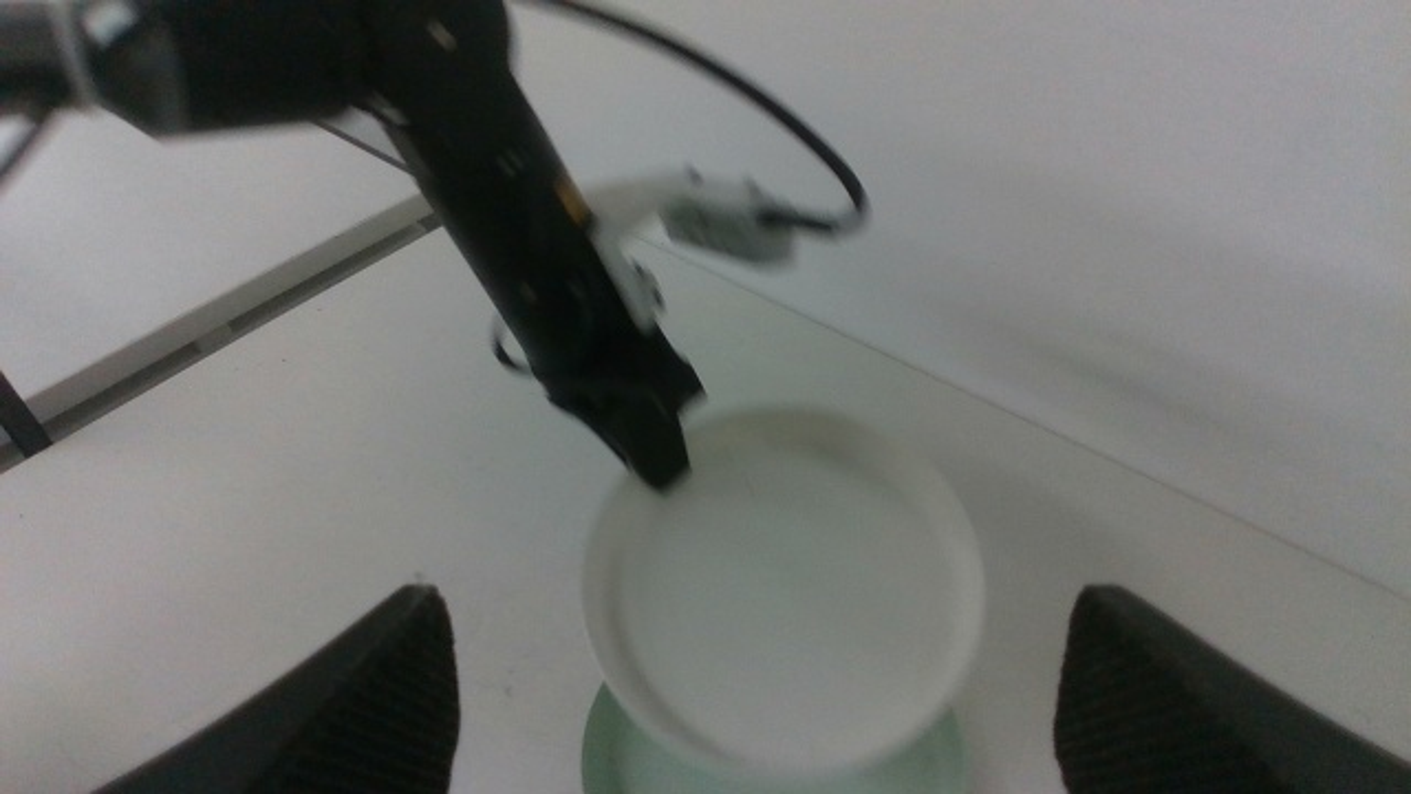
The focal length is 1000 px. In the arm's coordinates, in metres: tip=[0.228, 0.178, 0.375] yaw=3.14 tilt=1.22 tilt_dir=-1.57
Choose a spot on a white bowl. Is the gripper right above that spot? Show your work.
White bowl: at (796, 585)
Where the gripper would land: below the picture
Offset right in the picture ~ 0.033 m
Offset up in the picture ~ 0.227 m
Picture right, in the arm's axes = (cos(yaw), sin(yaw)) = (cos(3.14), sin(3.14)) = (-1.000, 0.002)
Picture up, in the arm's axes = (-sin(yaw), cos(yaw)) = (-0.002, -1.000)
Move = offset right * picture right + offset up * picture up = 0.033 * (-1.000, 0.002) + 0.227 * (-0.002, -1.000) = (-0.033, -0.227) m
New position = tip + move = (0.228, 0.178) + (-0.033, -0.227) = (0.195, -0.049) m
Length of the move = sqrt((-0.033)**2 + (-0.227)**2) = 0.229 m
Lined up (within 0.02 m)? 0.229 >= 0.02, so no
